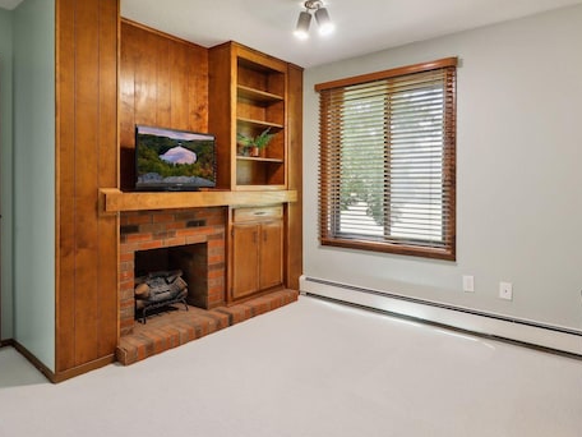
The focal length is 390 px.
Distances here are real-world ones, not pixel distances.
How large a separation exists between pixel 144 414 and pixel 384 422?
1.23 metres

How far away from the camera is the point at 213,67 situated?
356 centimetres

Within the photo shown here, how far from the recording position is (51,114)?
2295 millimetres

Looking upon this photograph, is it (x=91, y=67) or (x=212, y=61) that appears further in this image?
(x=212, y=61)

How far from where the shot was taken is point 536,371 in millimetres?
2645

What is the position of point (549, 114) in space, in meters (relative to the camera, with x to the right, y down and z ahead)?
(1.86, -0.76, 2.91)

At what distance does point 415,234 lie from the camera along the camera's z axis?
3610 millimetres

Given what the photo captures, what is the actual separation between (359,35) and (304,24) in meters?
0.81

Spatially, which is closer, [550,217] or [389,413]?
[389,413]

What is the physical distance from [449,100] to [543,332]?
1903mm

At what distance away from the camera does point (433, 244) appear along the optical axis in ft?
11.6

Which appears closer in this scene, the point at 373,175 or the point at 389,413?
the point at 389,413

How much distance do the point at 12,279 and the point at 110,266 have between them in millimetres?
898

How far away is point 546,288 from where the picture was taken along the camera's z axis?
300cm

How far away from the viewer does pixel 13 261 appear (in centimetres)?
281

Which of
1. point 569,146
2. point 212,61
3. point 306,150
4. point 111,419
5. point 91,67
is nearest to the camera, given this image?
point 111,419

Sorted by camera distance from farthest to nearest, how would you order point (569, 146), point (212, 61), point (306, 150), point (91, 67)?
1. point (306, 150)
2. point (212, 61)
3. point (569, 146)
4. point (91, 67)

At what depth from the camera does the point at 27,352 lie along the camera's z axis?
2.65 meters

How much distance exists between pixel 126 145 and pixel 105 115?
550 millimetres

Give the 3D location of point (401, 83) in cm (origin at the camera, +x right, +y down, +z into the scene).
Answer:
(99, -122, 357)

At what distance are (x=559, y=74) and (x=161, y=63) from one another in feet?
9.96

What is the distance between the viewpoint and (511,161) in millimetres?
3095

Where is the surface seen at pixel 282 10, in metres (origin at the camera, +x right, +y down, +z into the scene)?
(-0.06, -1.51, 2.80)
